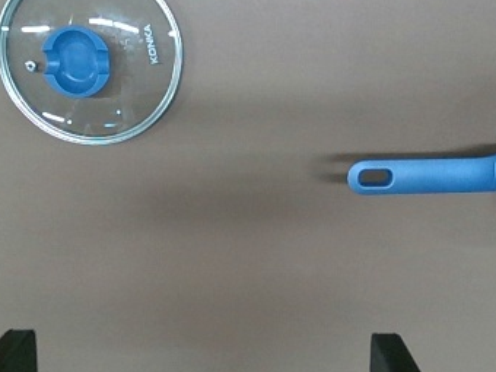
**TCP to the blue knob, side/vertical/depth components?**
13.0 cm left, 8.4 cm up and 32.6 cm forward.

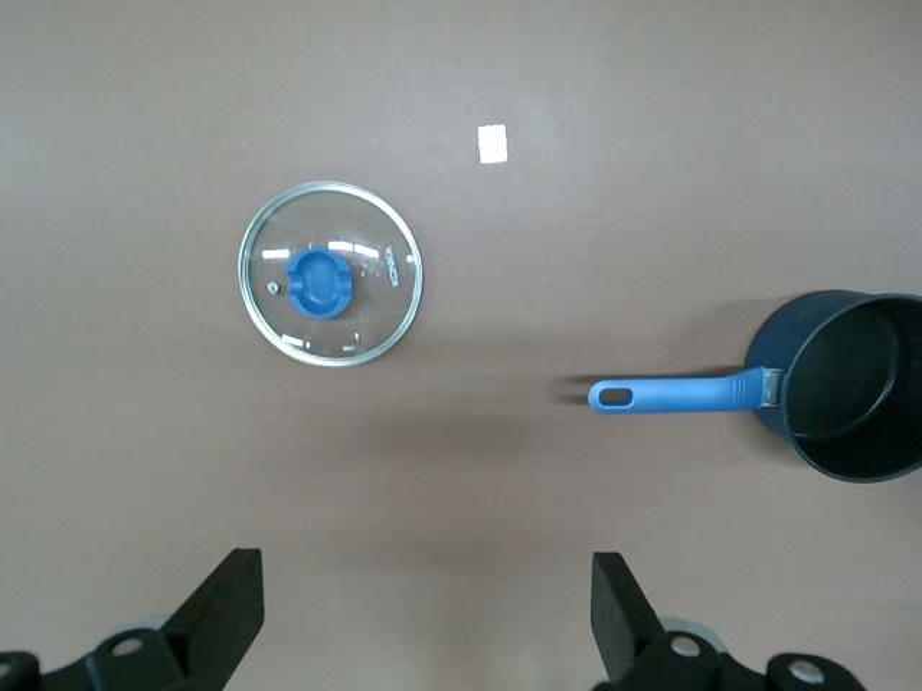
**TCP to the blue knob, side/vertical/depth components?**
11.6 cm left, 10.2 cm up and 32.4 cm forward.

